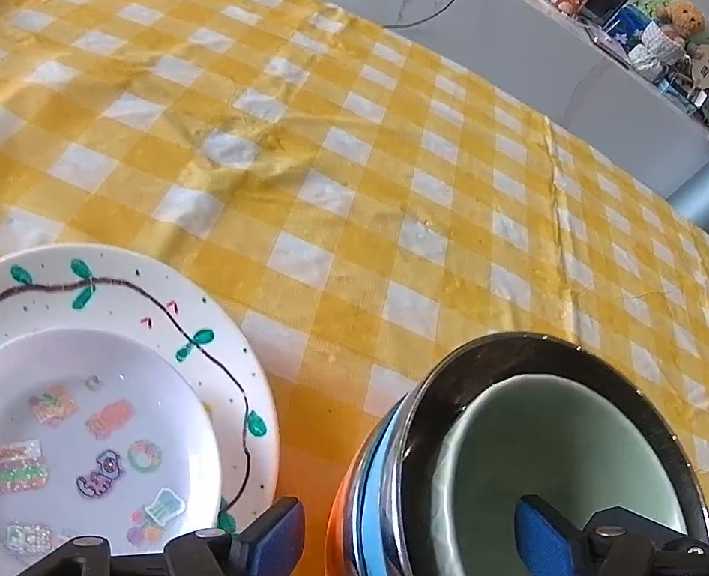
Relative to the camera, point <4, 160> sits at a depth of 0.23 m.
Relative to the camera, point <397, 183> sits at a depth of 0.33 m.
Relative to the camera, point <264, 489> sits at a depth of 0.17 m.
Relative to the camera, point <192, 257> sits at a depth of 0.24 m.
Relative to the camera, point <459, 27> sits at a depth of 1.33 m.
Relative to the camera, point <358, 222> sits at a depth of 0.30 m.
